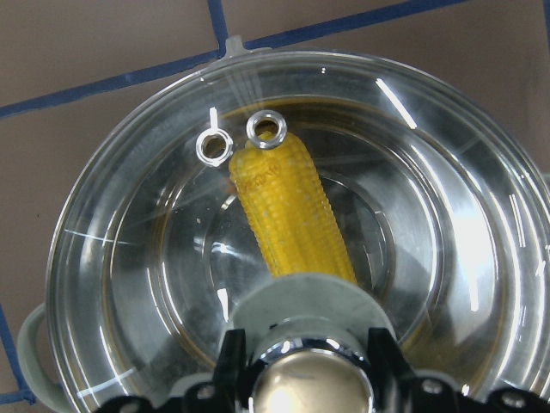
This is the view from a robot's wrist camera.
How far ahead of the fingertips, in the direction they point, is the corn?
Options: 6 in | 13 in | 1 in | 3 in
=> 3 in
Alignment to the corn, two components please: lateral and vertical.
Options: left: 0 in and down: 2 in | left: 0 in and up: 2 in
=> left: 0 in and up: 2 in
